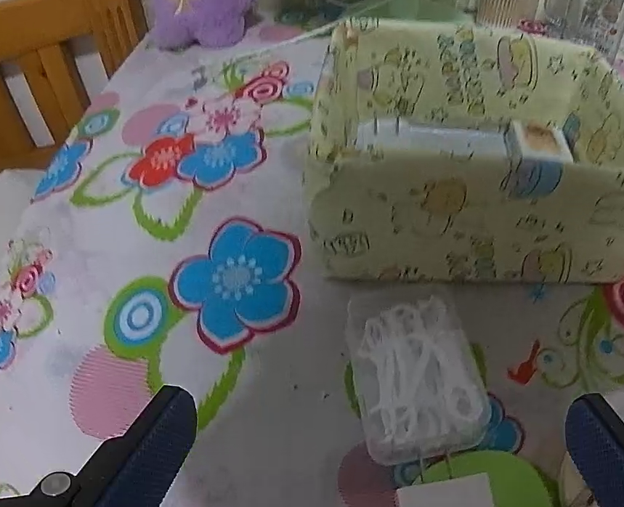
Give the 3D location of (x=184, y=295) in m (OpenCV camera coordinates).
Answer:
(-0.080, 0.026, 0.271)

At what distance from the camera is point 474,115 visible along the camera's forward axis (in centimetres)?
31.6

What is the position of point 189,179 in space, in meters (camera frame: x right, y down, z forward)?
(-0.097, -0.058, 0.339)

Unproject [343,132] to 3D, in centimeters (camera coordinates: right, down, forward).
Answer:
(1.7, -7.1, 25.6)

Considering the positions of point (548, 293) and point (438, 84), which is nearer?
point (548, 293)

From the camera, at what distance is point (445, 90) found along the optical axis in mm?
305

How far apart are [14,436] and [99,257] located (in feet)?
0.457

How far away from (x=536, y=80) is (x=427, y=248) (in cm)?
17.4

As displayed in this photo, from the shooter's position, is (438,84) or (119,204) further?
(119,204)

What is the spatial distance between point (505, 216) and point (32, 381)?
0.972 ft

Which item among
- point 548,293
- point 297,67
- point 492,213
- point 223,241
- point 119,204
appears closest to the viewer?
point 492,213

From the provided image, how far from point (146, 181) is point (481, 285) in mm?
264

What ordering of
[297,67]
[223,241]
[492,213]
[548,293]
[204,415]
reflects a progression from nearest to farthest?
[492,213], [204,415], [548,293], [223,241], [297,67]

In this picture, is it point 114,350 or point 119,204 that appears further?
point 119,204

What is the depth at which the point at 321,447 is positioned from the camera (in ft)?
0.677

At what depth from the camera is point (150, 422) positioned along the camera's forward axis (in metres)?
0.094

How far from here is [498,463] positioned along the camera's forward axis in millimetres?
183

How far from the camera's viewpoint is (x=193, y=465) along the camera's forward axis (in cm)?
20.5

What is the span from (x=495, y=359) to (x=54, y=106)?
0.749m

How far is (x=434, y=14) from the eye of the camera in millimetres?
463

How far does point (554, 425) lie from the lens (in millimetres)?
196

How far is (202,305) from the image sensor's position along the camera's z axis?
0.265m

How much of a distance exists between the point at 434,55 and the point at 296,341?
0.215 m
